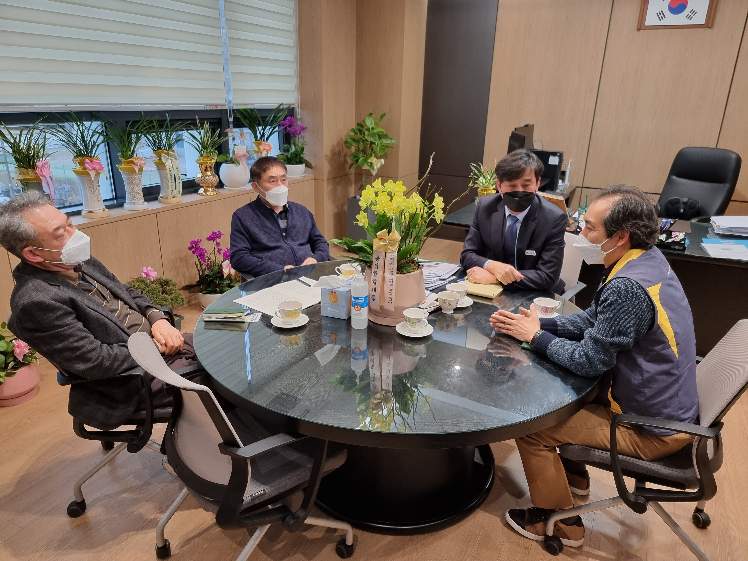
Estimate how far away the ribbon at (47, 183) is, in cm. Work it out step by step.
Endpoints: (42, 160), (54, 205)
Physical size ≈ 26.6 cm
Apparent size = √((54 − 42)² + (205 − 160)²) = 47 px
Focal length ≈ 520 px
Distance from the camera = focal length × physical size ÷ apparent size = 520 × 26.6 ÷ 47 = 294.3 cm
